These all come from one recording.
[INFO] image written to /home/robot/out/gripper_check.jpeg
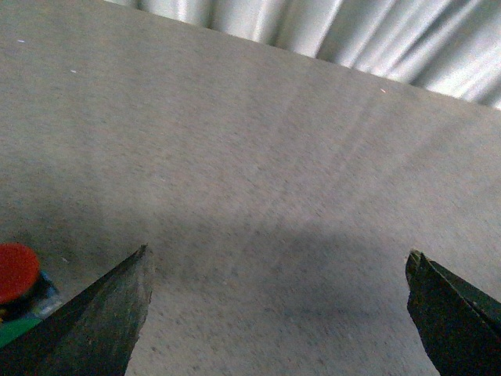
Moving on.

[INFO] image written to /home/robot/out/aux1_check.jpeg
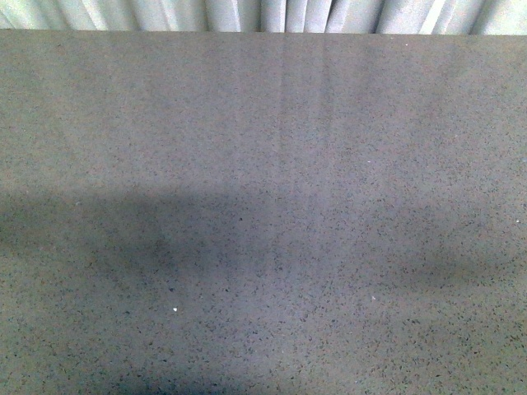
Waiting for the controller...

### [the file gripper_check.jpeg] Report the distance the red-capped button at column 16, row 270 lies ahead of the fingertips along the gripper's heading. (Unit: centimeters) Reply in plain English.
Ignoring sideways offset, the red-capped button at column 16, row 270 is ahead of the fingertips along the approach axis by 3 cm.

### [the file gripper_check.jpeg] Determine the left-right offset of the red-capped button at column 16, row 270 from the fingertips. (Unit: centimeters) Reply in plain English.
Measured sideways from the fingers, the position of the red-capped button at column 16, row 270 is 12 cm to the left.

